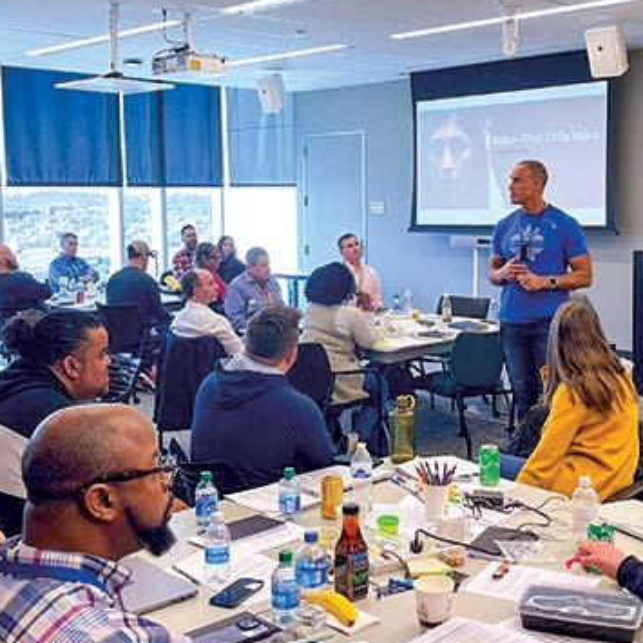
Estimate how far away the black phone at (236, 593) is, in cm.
226.2
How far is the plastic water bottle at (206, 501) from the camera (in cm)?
280.3
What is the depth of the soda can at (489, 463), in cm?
307.0
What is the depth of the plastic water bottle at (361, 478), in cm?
312.7
